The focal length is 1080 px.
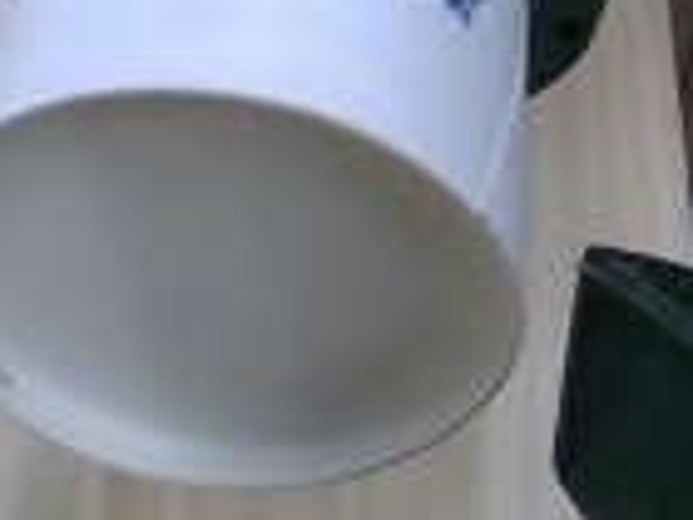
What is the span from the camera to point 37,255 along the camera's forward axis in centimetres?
9.3

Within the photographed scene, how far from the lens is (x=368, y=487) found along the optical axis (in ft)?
0.565

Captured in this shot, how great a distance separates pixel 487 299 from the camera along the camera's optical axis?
0.094 metres

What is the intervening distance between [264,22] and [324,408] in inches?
1.59

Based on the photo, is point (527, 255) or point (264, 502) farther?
point (264, 502)

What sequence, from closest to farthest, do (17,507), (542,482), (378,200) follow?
(378,200) < (17,507) < (542,482)

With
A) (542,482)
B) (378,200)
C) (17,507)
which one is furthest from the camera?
(542,482)

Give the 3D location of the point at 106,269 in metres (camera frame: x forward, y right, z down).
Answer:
(0.094, -0.021, 0.001)

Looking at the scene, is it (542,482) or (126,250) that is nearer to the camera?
(126,250)

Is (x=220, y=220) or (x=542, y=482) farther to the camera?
(x=542, y=482)

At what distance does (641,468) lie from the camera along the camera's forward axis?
0.312ft

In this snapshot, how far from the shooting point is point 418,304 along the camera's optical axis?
0.313ft

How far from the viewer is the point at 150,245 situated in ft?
0.302

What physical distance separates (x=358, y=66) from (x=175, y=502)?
0.099 meters

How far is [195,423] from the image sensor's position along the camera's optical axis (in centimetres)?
10.9

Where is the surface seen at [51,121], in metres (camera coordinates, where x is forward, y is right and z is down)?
(0.082, -0.023, -0.011)

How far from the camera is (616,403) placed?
0.322 feet

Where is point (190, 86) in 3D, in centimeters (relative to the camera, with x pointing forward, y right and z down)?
(7.9, -1.2, -1.3)

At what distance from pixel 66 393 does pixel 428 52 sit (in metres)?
0.049

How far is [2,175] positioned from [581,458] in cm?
5.8

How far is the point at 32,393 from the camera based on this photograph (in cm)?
10.5
